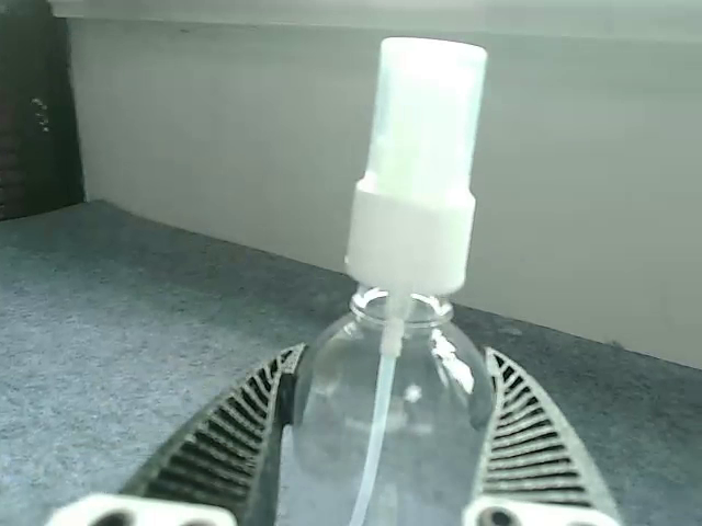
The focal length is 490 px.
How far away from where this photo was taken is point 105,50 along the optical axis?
2.091 feet

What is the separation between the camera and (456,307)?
0.482m

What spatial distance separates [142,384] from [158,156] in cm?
39.4

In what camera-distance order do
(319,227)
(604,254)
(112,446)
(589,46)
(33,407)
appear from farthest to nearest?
(319,227) > (604,254) > (589,46) > (33,407) > (112,446)

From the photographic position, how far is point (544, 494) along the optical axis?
0.076 m

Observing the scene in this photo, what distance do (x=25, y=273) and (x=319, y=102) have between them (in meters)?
0.345

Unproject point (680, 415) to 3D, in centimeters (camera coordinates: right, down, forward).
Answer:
(22.3, 10.7, 34.8)

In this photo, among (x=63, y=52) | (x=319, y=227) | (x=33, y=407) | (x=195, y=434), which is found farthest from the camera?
(x=63, y=52)

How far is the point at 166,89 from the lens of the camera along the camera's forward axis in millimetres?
607

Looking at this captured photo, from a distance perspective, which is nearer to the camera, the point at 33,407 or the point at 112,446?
the point at 112,446

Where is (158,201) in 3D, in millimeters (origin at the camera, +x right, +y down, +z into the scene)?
(-280, -86, 676)

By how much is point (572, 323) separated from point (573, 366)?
0.200ft

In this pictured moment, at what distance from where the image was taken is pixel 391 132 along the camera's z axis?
3.17 inches

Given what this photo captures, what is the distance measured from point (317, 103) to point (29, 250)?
1.205ft

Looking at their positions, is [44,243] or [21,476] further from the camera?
[44,243]

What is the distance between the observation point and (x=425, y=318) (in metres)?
0.091

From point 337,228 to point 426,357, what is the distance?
45.7cm

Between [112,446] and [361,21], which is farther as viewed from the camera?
[361,21]

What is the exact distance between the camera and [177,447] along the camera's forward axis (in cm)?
8.3

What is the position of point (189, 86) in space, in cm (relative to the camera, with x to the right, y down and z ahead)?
(-20.6, -21.0, 58.6)

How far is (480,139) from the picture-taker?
1.426 ft

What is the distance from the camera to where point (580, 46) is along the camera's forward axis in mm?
374

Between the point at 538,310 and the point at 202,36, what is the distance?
462 mm
